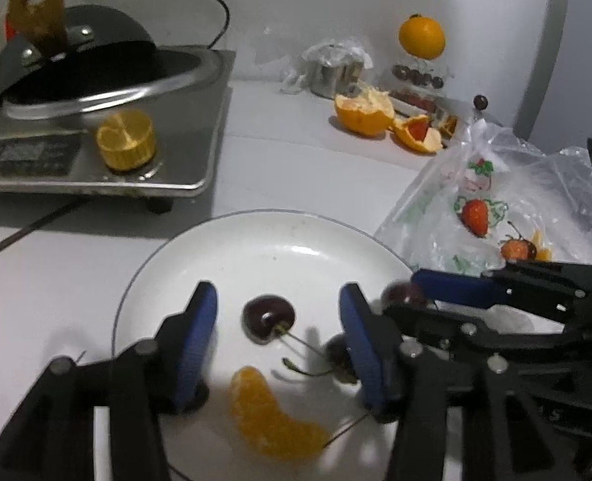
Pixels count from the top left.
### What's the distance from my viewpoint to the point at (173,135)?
18.8 cm

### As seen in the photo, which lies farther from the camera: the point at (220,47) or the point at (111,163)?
the point at (220,47)

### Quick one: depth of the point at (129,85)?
21.6 cm

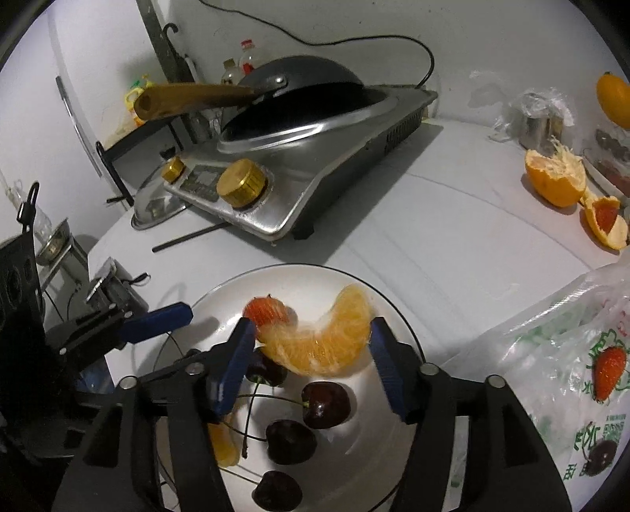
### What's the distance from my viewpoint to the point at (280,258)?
23.6 cm

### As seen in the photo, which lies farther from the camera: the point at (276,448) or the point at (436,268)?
the point at (436,268)

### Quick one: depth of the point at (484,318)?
13.7 cm

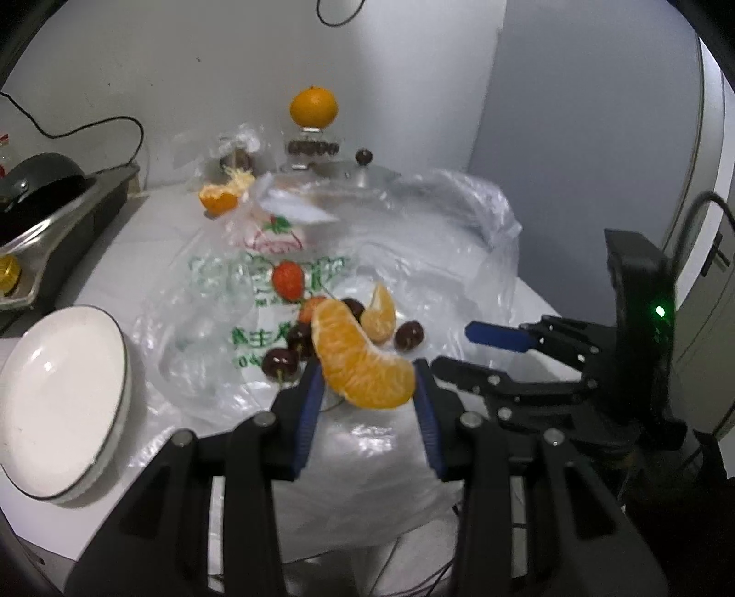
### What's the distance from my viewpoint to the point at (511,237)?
20.7 cm

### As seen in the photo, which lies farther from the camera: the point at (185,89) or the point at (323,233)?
the point at (185,89)

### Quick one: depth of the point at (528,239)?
53.5 cm

